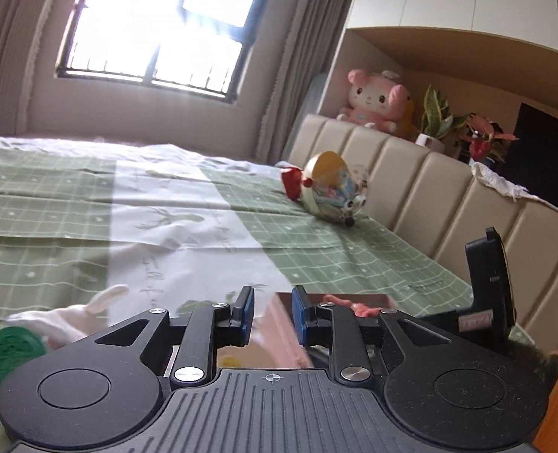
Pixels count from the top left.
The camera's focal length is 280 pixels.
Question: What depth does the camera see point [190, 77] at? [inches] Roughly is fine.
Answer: Close to 71 inches.

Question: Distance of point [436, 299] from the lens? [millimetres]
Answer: About 588 millimetres from the camera.

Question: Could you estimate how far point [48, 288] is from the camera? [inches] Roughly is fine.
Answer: Around 10 inches.

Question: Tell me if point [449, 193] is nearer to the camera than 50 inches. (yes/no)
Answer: Yes.

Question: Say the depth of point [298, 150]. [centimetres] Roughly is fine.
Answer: About 140 centimetres from the camera.

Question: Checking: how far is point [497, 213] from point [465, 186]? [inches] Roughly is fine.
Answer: I'd say 5 inches.

